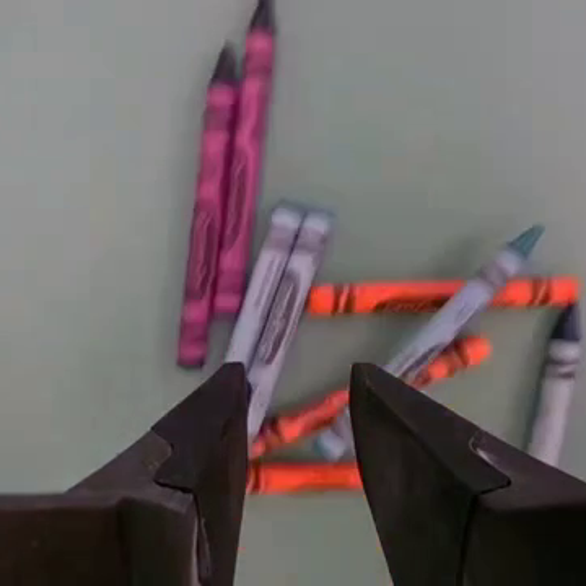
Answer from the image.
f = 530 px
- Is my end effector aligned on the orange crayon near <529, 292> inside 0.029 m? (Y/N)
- N.
